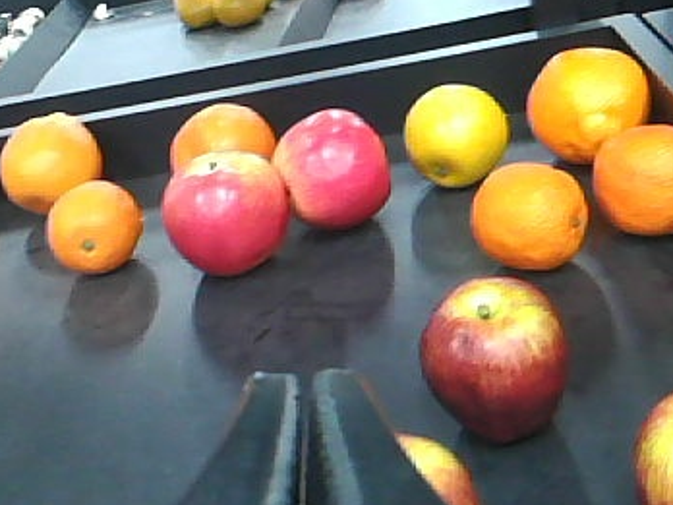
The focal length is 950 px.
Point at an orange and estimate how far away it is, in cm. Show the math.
Pixel: (526, 211)
Edge pixels: (470, 216), (586, 216)
Span in pixels = 586 - 470 = 116 px
Real span: about 7.4 cm
Distance = focal length * real span / span in pixels = 950 * 7.4 / 116 = 60.6 cm
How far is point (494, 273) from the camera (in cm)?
65.7
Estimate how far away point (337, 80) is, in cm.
91.2
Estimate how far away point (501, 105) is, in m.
0.91
